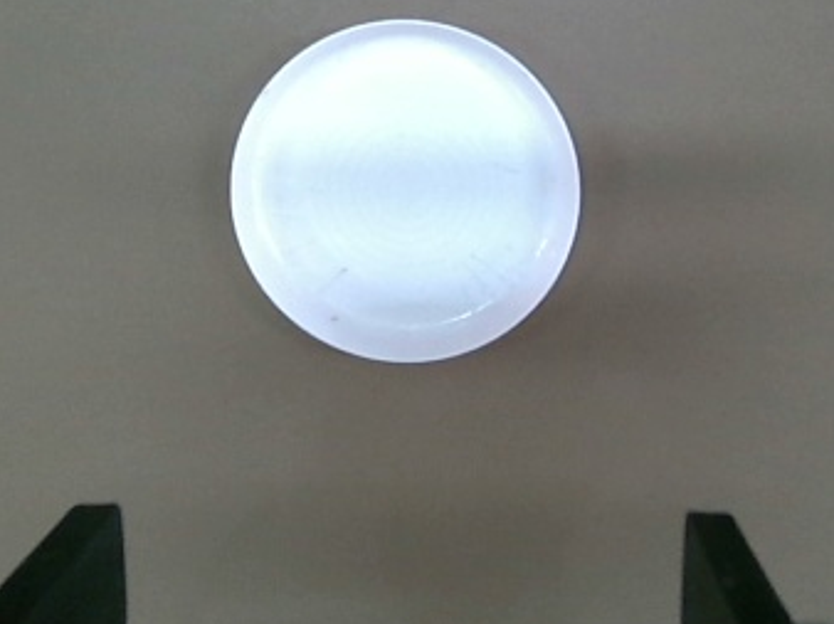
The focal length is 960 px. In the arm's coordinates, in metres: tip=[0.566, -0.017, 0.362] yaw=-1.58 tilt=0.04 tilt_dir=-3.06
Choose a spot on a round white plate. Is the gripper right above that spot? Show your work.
Round white plate: pixel (408, 191)
Where the gripper would land: (446, 196)
Offset right in the picture ≈ -0.020 m
Offset up in the picture ≈ 0.003 m
Picture right, in the arm's axes = (cos(yaw), sin(yaw)) = (cos(-1.58), sin(-1.58)) = (-0.009, -1.000)
Picture up, in the arm's axes = (-sin(yaw), cos(yaw)) = (1.000, -0.009)
Move = offset right × picture right + offset up × picture up = -0.020 × (-0.009, -1.000) + 0.003 × (1.000, -0.009) = (0.003, 0.020) m
Target = tip + move = (0.566, -0.017) + (0.003, 0.020) = (0.569, 0.003) m
Length of the move = √(0.003² + 0.020²) = 0.02022 m
Lined up (within 0.02 m)? 0.02022 ≥ 0.02, so no
